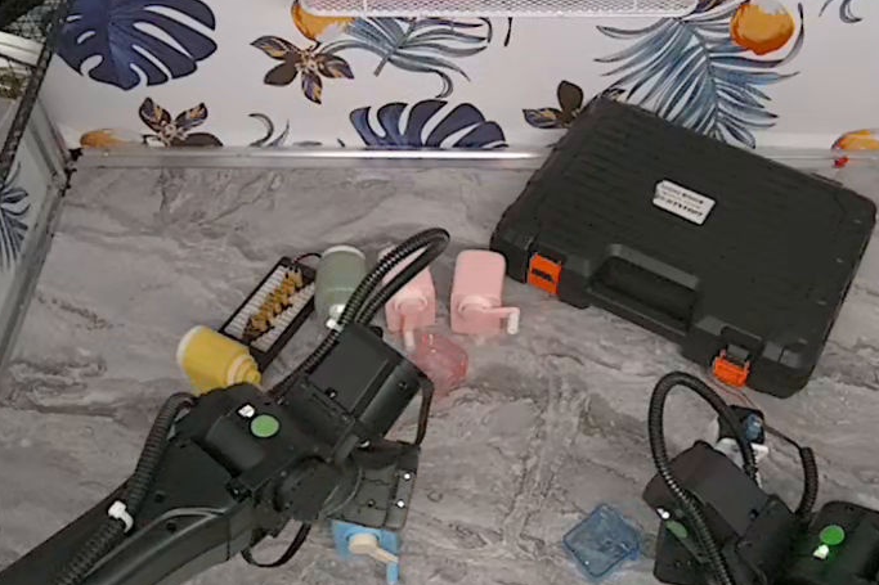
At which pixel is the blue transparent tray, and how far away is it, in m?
(600, 539), 0.922 m
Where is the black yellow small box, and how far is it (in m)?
(269, 304), 1.080 m
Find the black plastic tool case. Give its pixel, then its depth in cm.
(779, 260), 104.9 cm
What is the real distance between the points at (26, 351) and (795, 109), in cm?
97.0
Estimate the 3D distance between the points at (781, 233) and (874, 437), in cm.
24.3
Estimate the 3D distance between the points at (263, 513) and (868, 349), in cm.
76.3
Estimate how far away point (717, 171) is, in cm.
114.5
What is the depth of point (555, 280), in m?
1.062
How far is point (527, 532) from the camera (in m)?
0.927
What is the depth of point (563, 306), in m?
1.089
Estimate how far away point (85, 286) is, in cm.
113.1
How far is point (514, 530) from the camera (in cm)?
92.7
